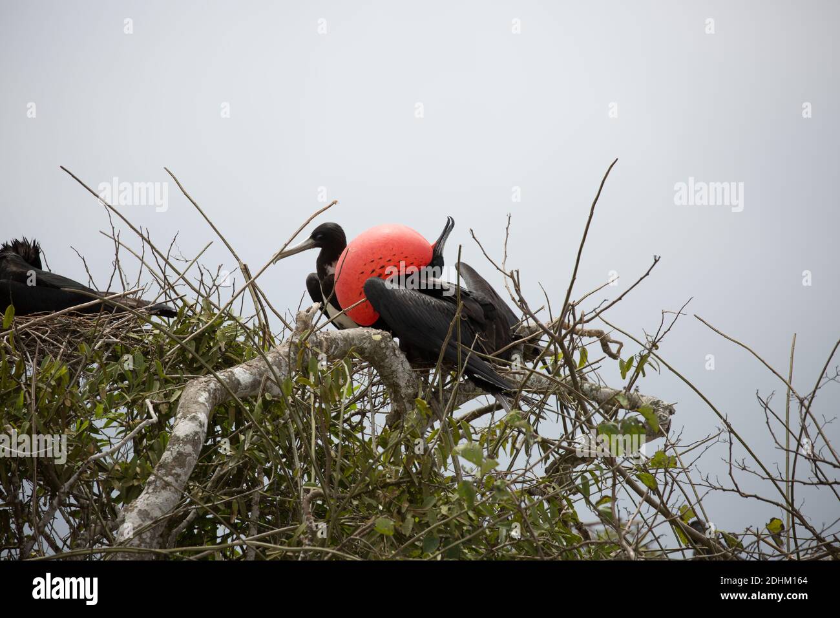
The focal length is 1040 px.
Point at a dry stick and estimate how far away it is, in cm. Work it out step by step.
Location: (168, 262)
Opposite edges: (59, 165), (289, 327)
Apparent size = sqrt((289 - 59)^2 + (327 - 165)^2) = 281 px
Actual size: about 62.8 cm
Depth = focal length * actual size / apparent size = 1040 * 62.8 / 281 = 232.4 cm
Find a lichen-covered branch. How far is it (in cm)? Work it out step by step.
Location: (248, 386)
Opposite edges: (117, 534), (378, 330)
Apparent size = sqrt((378 - 117)^2 + (534 - 330)^2) = 331 px
Actual size: about 75.2 cm
Depth = focal length * actual size / apparent size = 1040 * 75.2 / 331 = 236.3 cm
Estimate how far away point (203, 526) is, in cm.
262.5
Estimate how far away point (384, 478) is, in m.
2.373
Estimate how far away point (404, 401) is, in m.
2.953
